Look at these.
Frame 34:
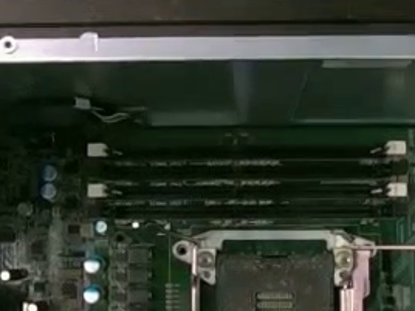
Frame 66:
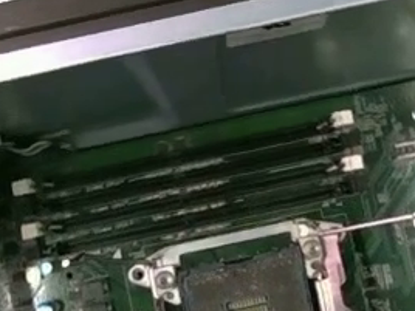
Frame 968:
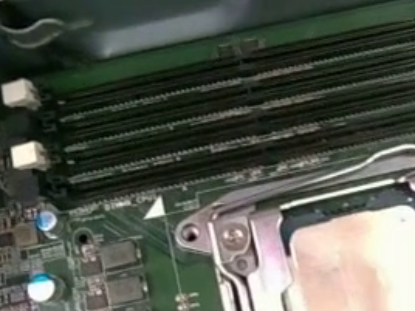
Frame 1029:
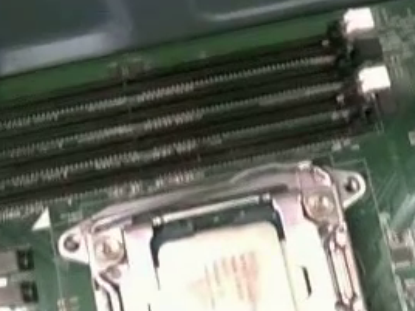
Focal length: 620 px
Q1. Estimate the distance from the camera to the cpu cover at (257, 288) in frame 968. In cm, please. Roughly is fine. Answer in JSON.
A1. {"answer_cm": 17}

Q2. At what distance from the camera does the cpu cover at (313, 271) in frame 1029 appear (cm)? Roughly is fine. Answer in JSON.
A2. {"answer_cm": 19}

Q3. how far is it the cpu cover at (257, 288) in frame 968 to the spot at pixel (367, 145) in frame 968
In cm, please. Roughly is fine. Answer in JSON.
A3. {"answer_cm": 6}

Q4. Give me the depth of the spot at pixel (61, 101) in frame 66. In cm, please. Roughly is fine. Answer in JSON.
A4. {"answer_cm": 22}

